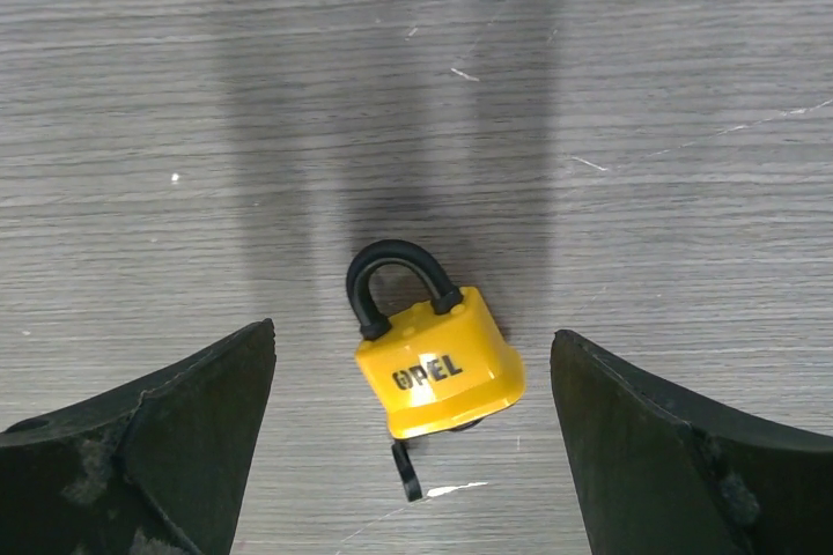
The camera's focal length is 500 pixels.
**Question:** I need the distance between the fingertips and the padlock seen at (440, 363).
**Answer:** 1.5 cm.

